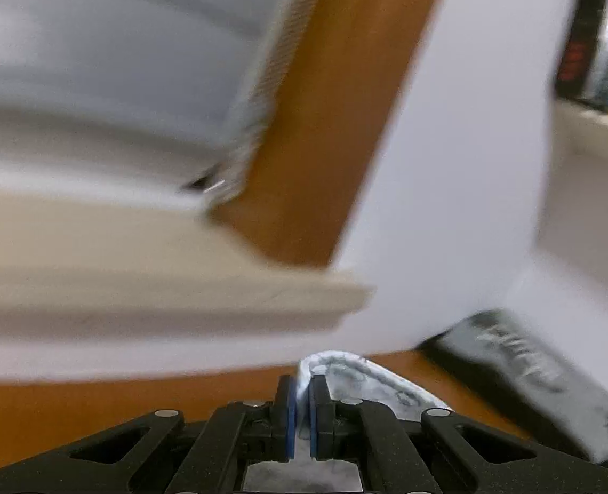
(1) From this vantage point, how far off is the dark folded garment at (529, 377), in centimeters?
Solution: The camera is separated from the dark folded garment at (529, 377) by 50.9 cm.
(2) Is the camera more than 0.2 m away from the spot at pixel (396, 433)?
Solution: nope
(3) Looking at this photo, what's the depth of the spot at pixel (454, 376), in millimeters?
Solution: The spot at pixel (454, 376) sits 526 mm from the camera.
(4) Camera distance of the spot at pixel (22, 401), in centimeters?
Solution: From the lens, the spot at pixel (22, 401) is about 21.4 cm away.
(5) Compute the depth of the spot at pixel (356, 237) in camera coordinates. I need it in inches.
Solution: The camera is separated from the spot at pixel (356, 237) by 15.0 in.
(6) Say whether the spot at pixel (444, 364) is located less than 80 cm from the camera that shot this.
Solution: yep
